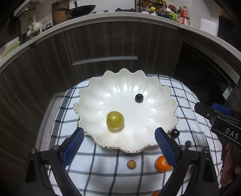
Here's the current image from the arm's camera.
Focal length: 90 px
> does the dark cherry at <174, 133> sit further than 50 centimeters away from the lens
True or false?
false
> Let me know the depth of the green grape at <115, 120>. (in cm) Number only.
21.8
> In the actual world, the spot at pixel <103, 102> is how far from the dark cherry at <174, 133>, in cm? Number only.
24.3
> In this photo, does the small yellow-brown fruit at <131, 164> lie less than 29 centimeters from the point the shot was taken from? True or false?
true
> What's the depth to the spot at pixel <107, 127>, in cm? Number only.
24.7
